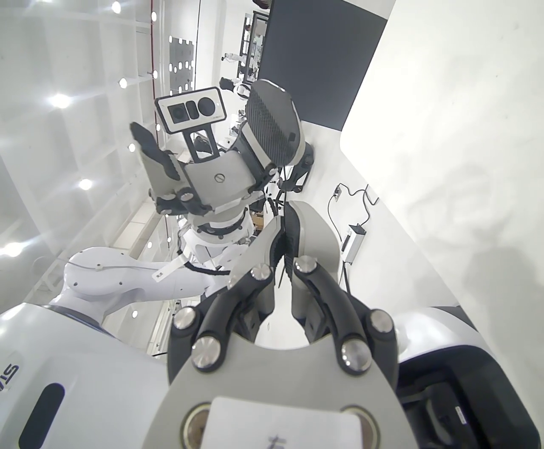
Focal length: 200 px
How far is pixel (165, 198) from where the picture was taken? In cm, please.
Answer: ~14.1cm
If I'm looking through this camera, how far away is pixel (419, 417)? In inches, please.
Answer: ~20.1in
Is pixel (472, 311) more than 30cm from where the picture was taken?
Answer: no
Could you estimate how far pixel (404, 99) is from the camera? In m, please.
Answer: ~0.314m
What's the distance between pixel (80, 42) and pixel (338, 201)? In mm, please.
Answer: ~4474mm
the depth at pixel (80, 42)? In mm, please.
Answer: ~2730mm
